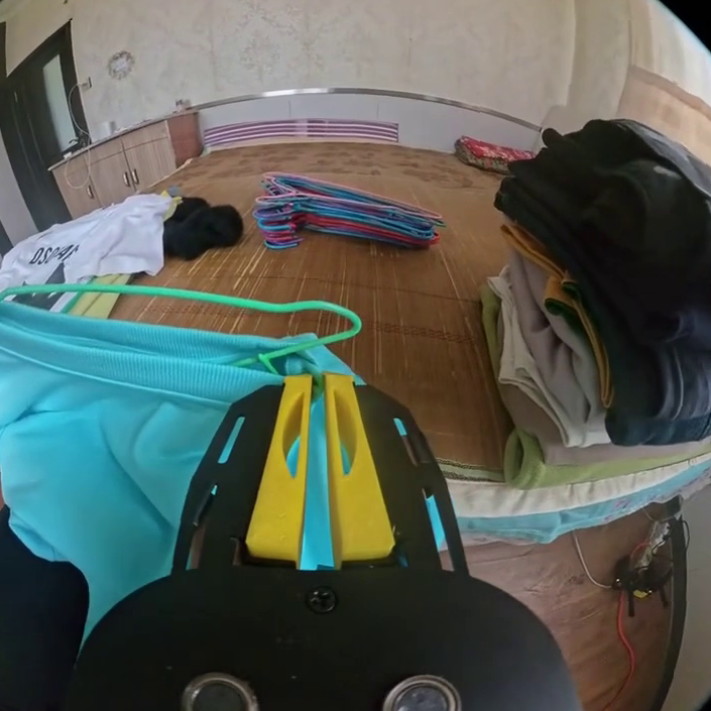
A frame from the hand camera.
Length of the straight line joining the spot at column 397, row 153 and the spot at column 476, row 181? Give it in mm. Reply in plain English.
From the spot at column 397, row 153 to the spot at column 476, row 181 it is 586 mm.
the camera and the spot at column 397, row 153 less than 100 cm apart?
No
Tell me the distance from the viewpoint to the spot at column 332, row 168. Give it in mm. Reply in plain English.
The spot at column 332, row 168 has a depth from the camera of 1144 mm.
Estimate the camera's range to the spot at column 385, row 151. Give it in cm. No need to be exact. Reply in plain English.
The range from the camera to the spot at column 385, row 151 is 156 cm.
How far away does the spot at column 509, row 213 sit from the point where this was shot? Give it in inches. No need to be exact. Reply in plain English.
The camera is separated from the spot at column 509, row 213 by 13 in.
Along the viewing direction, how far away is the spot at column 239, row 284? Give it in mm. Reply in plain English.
Measured from the camera, the spot at column 239, row 284 is 475 mm away.
